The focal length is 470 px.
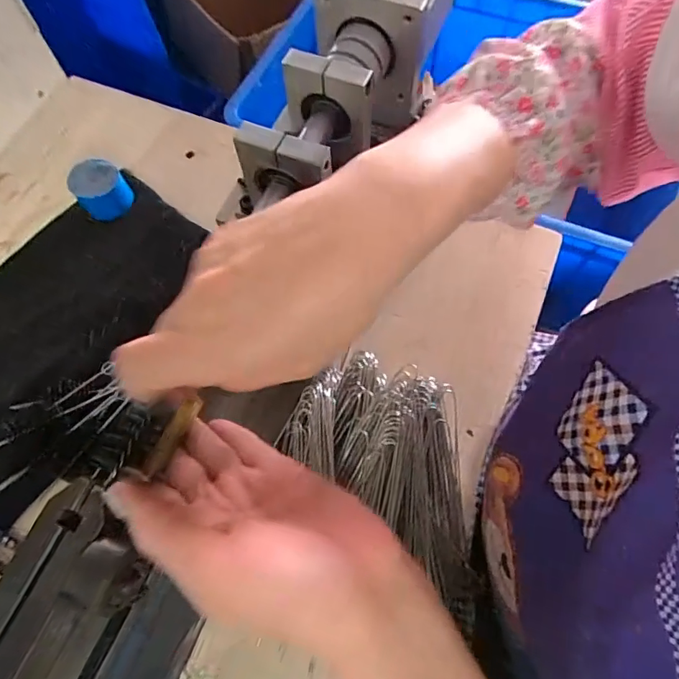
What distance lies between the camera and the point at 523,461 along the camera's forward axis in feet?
0.88

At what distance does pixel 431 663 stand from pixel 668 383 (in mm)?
148

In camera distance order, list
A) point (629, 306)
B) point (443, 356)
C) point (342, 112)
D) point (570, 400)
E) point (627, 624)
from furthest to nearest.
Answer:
point (443, 356) → point (342, 112) → point (570, 400) → point (629, 306) → point (627, 624)

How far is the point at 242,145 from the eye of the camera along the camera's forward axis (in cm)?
28.9

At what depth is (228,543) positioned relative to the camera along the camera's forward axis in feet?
0.61

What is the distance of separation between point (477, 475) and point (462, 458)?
1.7cm

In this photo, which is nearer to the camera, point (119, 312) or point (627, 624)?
point (627, 624)

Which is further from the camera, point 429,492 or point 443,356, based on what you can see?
point 443,356

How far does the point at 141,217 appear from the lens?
0.47 m

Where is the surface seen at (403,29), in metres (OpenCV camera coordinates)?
(0.046, -0.222, 0.335)

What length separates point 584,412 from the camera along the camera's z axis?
0.23 metres

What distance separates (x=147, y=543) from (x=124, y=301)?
0.32 m

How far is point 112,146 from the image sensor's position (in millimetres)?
518

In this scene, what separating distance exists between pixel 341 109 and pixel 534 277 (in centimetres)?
24.4

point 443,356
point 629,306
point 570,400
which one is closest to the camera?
point 629,306

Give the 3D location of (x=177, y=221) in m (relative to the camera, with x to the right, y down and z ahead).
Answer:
(-0.164, -0.120, 0.475)

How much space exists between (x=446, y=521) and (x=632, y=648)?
193 mm

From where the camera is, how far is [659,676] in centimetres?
15.2

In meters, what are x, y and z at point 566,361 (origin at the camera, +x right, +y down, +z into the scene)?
(0.124, 0.012, 0.257)

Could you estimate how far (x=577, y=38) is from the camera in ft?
0.77

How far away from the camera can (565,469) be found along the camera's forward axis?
0.23 metres

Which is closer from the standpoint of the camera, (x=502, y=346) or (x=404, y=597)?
(x=404, y=597)

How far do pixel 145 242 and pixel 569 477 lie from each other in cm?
42.0
